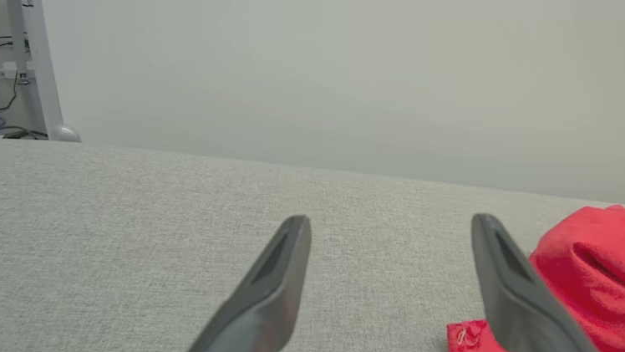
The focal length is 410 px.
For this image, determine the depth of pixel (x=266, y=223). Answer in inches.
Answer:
13.0 inches.
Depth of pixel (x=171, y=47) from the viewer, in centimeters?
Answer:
62.6 centimeters.
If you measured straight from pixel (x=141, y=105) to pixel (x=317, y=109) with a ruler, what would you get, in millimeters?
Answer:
270 millimeters.
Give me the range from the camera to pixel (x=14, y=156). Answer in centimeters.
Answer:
40.0 centimeters.
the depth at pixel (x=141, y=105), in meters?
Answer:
0.675 meters.
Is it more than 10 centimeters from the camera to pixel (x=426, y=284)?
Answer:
Yes.
